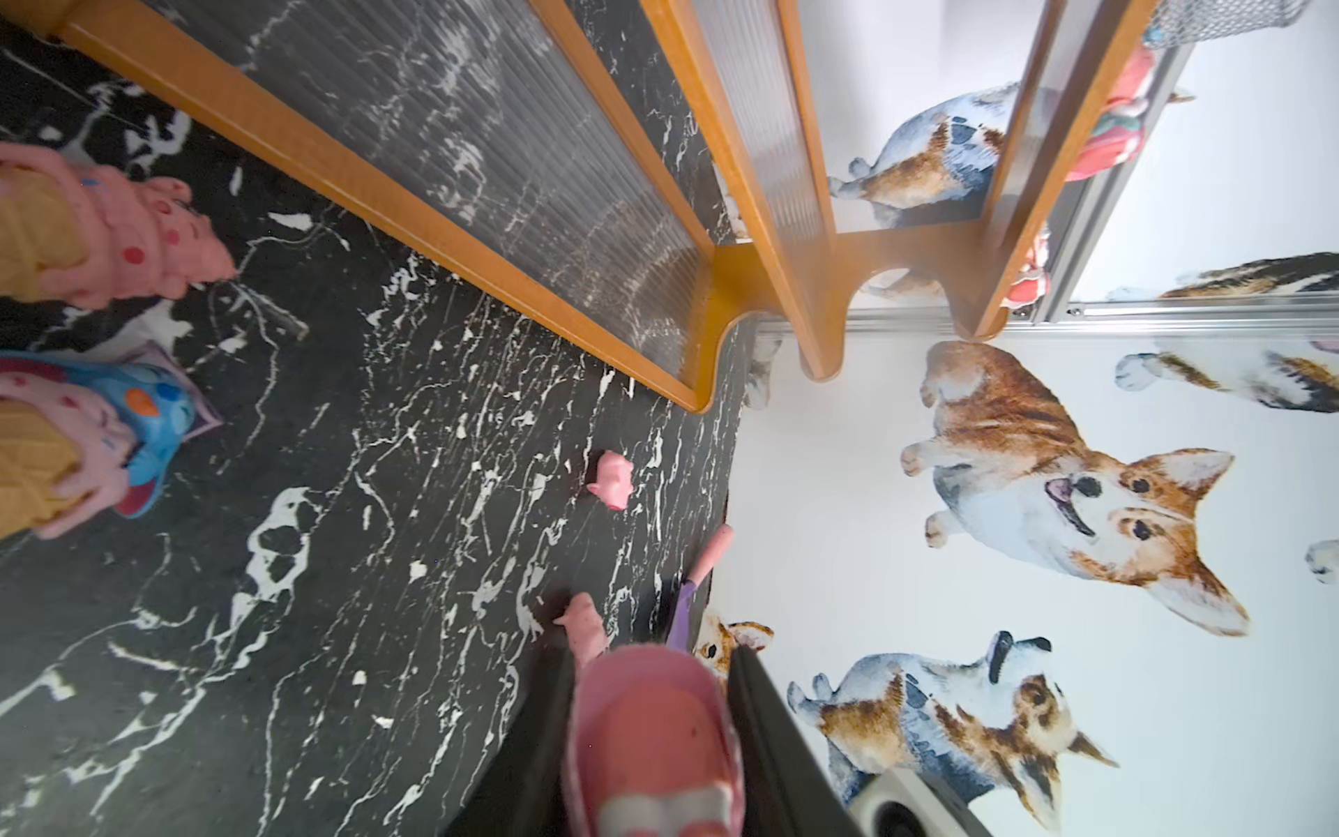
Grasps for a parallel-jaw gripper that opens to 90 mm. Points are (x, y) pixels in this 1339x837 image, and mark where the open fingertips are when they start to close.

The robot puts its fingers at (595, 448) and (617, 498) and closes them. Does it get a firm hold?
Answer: Yes

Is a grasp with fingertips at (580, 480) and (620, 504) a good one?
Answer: Yes

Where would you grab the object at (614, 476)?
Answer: [[598, 513], [612, 444]]

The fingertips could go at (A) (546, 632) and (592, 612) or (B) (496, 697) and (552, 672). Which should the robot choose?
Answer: A

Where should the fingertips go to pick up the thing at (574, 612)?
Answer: [[566, 647], [583, 585]]

